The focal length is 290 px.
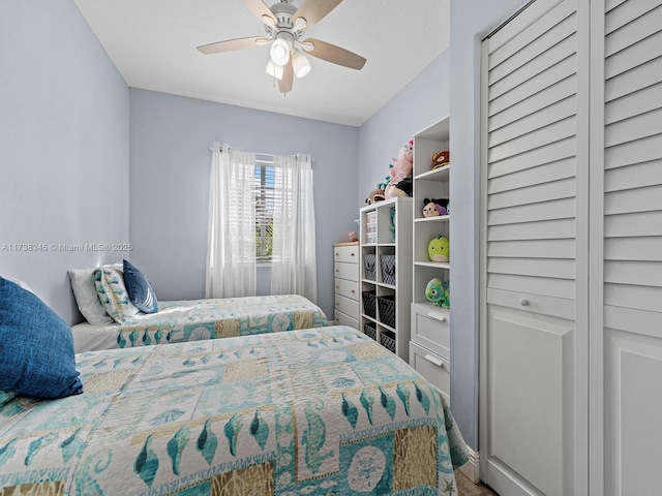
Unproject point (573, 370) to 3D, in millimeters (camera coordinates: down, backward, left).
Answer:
(450, -1082, -890)

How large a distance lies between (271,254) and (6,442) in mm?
2906

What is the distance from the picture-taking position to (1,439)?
2.54 feet

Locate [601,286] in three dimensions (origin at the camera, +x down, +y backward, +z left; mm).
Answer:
(130, -992, -909)

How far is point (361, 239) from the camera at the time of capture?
3109 mm

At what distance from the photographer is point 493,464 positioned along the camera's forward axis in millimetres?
1394

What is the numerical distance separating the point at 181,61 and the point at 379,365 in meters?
2.98

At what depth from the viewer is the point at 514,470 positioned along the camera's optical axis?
4.29ft

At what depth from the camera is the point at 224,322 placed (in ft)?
7.08

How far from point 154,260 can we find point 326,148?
95.0 inches

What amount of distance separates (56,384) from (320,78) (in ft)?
9.56

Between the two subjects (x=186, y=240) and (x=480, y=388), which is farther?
(x=186, y=240)

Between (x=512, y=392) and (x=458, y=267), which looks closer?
(x=512, y=392)

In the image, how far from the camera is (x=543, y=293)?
1.19m

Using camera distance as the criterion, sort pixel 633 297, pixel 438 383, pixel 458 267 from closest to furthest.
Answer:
pixel 633 297 → pixel 458 267 → pixel 438 383

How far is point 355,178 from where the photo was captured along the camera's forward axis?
13.1 ft

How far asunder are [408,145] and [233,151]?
6.50 ft

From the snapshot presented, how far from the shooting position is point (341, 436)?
0.91 meters

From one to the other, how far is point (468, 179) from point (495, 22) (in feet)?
2.32

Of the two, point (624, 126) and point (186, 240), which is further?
point (186, 240)

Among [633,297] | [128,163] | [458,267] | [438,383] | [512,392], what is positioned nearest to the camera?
[633,297]

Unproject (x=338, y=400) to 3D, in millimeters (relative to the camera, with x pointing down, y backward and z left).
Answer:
(500, -967, -25)

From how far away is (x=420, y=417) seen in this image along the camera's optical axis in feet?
3.27
